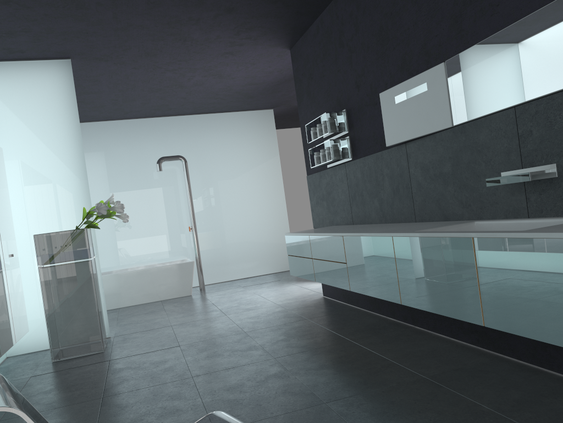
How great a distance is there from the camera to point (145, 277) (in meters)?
9.28

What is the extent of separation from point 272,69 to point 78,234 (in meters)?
4.33

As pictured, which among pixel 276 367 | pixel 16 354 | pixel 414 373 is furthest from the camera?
pixel 16 354

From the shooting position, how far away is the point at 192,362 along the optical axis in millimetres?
4854

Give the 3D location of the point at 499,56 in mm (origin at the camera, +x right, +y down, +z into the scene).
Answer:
(1527, -1159, 3415)

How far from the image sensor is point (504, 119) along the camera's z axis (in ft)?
11.4

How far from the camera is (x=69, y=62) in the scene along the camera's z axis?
6.51 m

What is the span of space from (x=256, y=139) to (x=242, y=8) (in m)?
5.52

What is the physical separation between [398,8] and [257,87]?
505 centimetres

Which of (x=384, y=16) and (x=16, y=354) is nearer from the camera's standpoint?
(x=384, y=16)

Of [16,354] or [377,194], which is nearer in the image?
[377,194]

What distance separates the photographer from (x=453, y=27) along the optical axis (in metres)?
3.88

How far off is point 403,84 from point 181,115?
714 centimetres

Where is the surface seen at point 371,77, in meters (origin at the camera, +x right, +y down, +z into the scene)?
(0.96, -1.54, 5.21)

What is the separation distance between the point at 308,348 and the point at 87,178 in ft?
12.6

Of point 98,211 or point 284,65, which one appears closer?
point 98,211

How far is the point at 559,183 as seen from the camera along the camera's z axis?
310 centimetres

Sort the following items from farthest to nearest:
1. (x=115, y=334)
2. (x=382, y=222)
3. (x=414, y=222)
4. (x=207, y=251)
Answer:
1. (x=207, y=251)
2. (x=115, y=334)
3. (x=382, y=222)
4. (x=414, y=222)

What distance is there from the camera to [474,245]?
9.45ft

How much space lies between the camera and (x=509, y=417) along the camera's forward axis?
2829mm

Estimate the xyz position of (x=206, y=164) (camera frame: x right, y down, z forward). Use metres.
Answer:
(-1.67, -1.27, 10.85)

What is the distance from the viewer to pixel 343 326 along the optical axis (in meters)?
5.45

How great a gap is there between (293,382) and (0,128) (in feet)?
16.6
